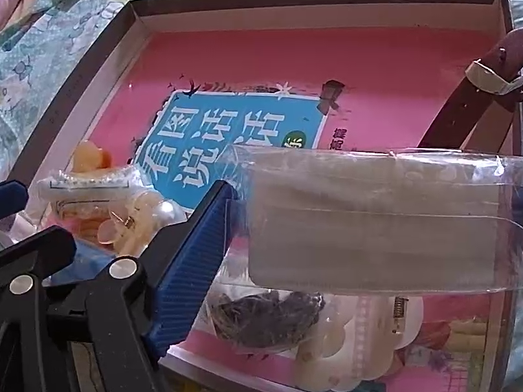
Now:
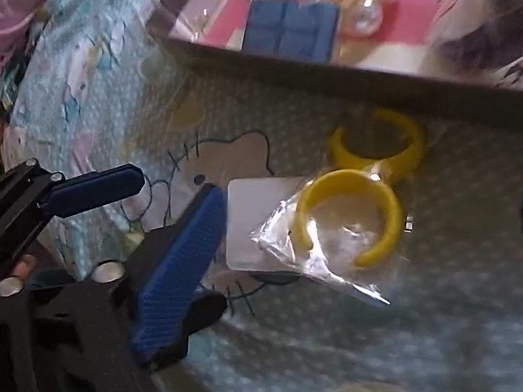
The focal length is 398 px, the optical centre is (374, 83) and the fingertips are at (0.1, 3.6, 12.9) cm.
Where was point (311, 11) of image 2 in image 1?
[91, 266]
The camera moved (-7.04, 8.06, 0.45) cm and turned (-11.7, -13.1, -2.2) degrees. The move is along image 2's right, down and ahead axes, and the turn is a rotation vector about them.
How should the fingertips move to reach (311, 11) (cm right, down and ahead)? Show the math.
In image 1: (91, 266)
Lens distortion: too large to triangulate
Depth ≈ 17.2 cm
Right of the camera = (x - centre x) * depth / focal length = (311 - 374) * 17.2 / 398 = -2.7 cm
Down from the camera = (y - centre y) * depth / focal length = (11 - 83) * 17.2 / 398 = -3.1 cm
From the fingertips = (right, down, depth) - fingertips = (-2.7, -3.1, 17.2) - (0.1, 3.6, 12.9) = (-2.8, -6.7, 4.3) cm
Would the fingertips close on that exact spot? no
